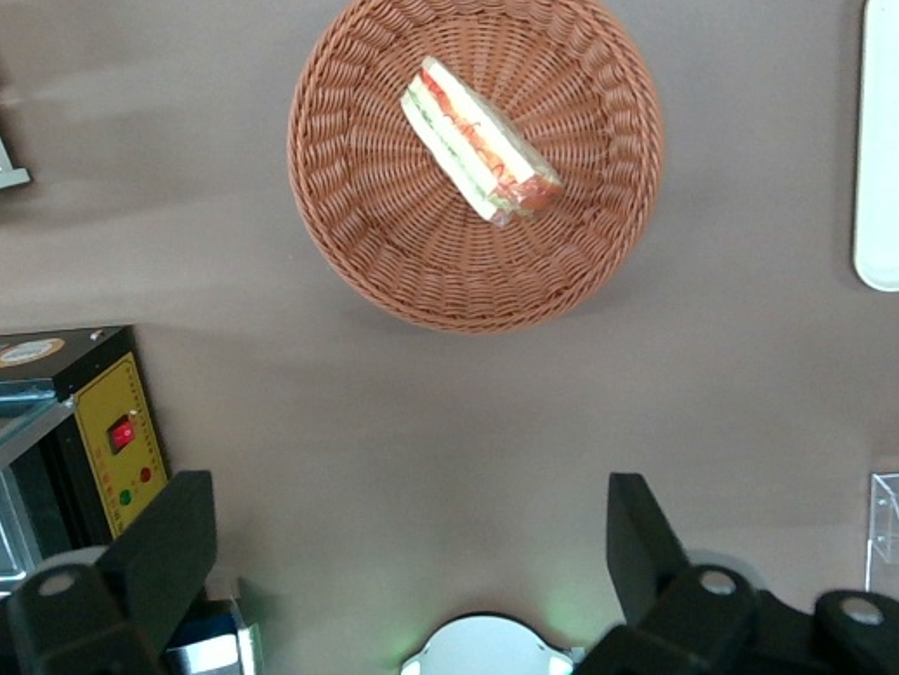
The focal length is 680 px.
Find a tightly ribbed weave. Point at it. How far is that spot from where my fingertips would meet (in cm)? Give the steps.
Where the fingertips would meet: at (416, 483), depth ≈ 16.3 cm
Tightly ribbed weave: at (358, 242), depth ≈ 57.6 cm
Forward = object depth - fingertip depth = 57.6 - 16.3 = 41.3 cm
Right of the fingertips ≈ -8.0 cm
Down from the fingertips ≈ -7.4 cm
Total distance = sqrt(forward^2 + right^2 + down^2) = sqrt(41.3^2 + (-8.0)^2 + (-7.4)^2) = 42.7 cm
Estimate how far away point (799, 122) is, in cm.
55.4
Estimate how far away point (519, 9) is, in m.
0.52
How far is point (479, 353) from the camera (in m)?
0.63
